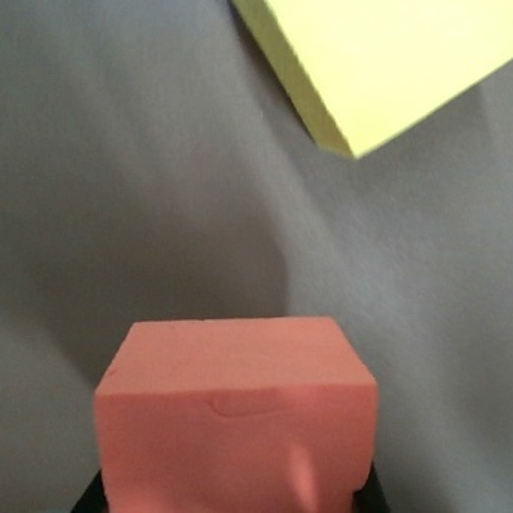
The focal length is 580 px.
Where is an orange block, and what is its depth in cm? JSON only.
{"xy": [237, 424], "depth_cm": 12.4}
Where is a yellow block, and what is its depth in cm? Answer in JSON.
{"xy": [378, 18], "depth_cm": 13.4}
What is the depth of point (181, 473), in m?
0.124
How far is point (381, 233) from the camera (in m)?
0.210
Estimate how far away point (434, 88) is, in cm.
14.0
